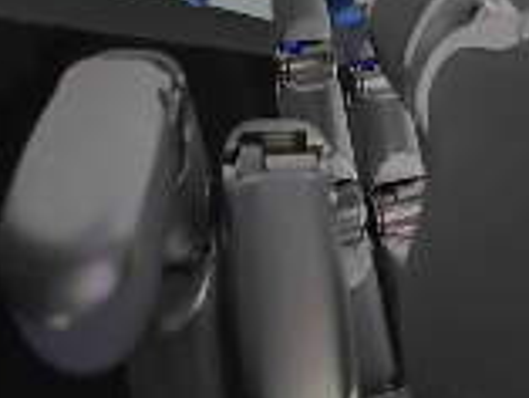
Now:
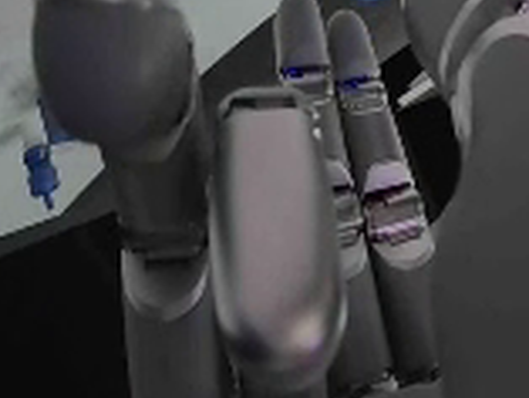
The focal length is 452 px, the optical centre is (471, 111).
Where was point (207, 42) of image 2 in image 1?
out of view
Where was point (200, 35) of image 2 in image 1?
out of view
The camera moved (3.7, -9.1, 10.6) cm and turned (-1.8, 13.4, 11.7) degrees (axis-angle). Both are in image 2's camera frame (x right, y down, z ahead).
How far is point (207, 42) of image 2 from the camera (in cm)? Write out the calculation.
Same point in image 1: out of view, so can't triangulate
Estimated depth ≈ 20.2 cm
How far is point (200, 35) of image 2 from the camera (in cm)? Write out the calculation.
Same point in image 1: out of view, so can't triangulate
Estimated depth ≈ 19.1 cm
